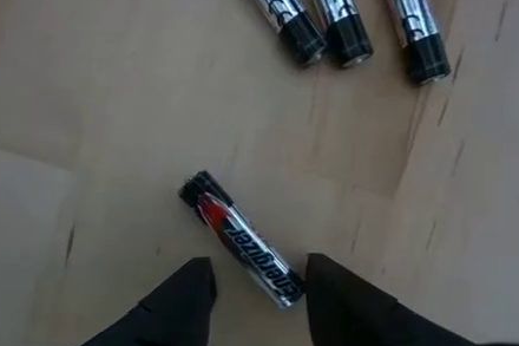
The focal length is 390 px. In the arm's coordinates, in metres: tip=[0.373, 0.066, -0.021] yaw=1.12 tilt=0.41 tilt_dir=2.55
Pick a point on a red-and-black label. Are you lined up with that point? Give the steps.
Red-and-black label: pixel (242, 242)
Where the gripper would land: (249, 270)
Offset right in the picture: about -0.003 m
Offset up in the picture: about 0.009 m
Picture right, in the arm's axes = (cos(yaw), sin(yaw)) = (cos(1.12), sin(1.12)) = (0.436, 0.900)
Picture up, in the arm's axes = (-sin(yaw), cos(yaw)) = (-0.900, 0.436)
Move = offset right * picture right + offset up * picture up = -0.003 * (0.436, 0.900) + 0.009 * (-0.900, 0.436) = (-0.009, 0.001) m
Goal = tip + move = (0.373, 0.066) + (-0.009, 0.001) = (0.364, 0.067) m
Distance to move = sqrt((-0.009)^2 + 0.001^2) = 0.009 m
Lined up (within 0.02 m)? 0.009 < 0.02, so yes
